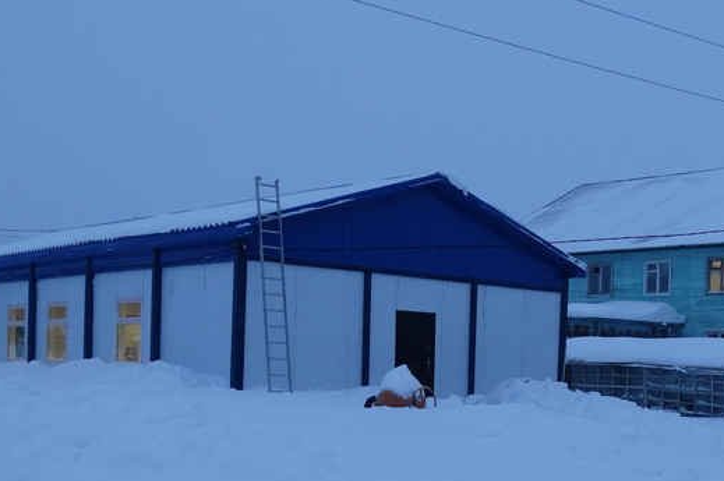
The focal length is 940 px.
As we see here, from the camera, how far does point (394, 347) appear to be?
20467mm

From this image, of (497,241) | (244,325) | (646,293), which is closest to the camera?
(244,325)

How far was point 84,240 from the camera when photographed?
2331 cm

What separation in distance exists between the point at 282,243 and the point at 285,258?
1.67ft

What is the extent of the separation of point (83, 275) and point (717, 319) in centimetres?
2564

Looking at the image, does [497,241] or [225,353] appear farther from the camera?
[497,241]

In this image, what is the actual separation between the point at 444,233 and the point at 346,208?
9.74ft

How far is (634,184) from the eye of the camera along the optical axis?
49.4m

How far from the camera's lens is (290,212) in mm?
18734

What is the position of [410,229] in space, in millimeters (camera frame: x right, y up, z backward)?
(1100, 251, -21078)

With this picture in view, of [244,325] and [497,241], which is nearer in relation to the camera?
[244,325]

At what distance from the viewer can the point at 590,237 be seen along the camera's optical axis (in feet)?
142

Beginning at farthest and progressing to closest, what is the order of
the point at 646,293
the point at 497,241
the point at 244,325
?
the point at 646,293
the point at 497,241
the point at 244,325

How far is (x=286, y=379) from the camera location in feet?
61.9

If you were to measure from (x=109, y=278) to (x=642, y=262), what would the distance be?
83.7 feet

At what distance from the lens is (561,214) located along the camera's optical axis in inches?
1929

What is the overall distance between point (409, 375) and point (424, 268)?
477 centimetres

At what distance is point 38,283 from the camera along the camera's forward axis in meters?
24.9

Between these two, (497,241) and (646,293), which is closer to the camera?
(497,241)

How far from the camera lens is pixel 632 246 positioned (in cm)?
4015

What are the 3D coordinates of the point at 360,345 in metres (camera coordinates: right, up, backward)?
(-0.03, -2.21, -19.83)

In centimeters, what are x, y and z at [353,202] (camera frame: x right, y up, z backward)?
(-16, 78, -1995)

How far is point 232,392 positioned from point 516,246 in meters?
9.51
